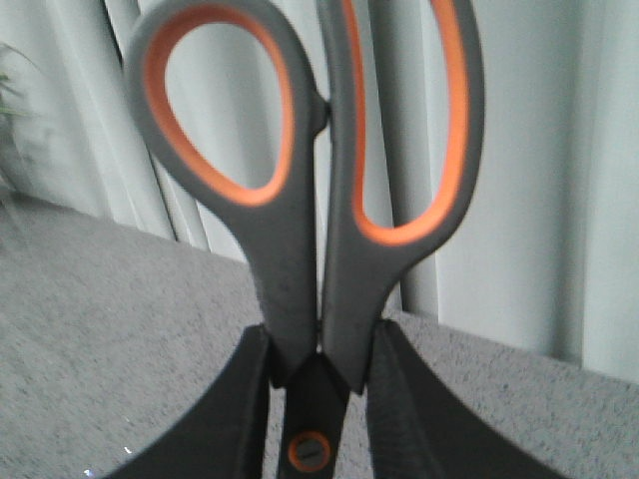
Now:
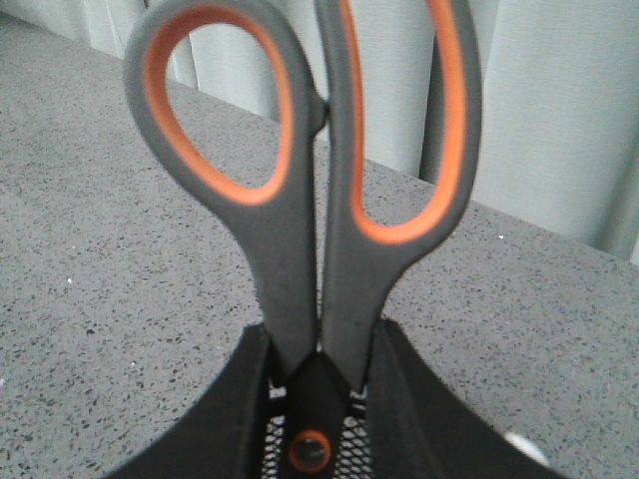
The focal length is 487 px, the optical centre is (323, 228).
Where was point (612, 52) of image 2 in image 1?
[521, 212]
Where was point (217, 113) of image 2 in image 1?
[227, 272]
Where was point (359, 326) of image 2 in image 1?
moved
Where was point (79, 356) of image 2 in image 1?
out of view
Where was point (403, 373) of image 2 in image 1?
on the gripper
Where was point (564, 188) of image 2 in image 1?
[515, 310]
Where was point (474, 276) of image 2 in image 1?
hidden
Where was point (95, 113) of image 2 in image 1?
[125, 287]
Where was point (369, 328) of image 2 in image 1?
on the gripper
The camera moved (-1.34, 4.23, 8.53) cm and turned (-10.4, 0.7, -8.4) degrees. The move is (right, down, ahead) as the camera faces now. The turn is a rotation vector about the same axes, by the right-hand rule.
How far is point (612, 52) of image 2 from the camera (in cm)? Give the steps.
Same point in image 1: (521, 212)
Lens distortion: small
Without the rotation = (521, 212) rotated by (10.4, -0.7, 8.4) degrees = (524, 152)
Disparity in y = 152 - 52 = 100 px
Pixels from centre = 152 - 228 = -76 px
Depth = (focal length * move down - pixels from centre * move ahead) / disparity = (487 * 4.23 - (-76) * 8.53) / 100 = (2060.01 - (-648.28)) / 100 = 2708.29 / 100 = 27.1 cm
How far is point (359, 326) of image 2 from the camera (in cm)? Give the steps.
Same point in image 1: it moved, so can't triangulate
Depth by eye ~ 11.2 cm
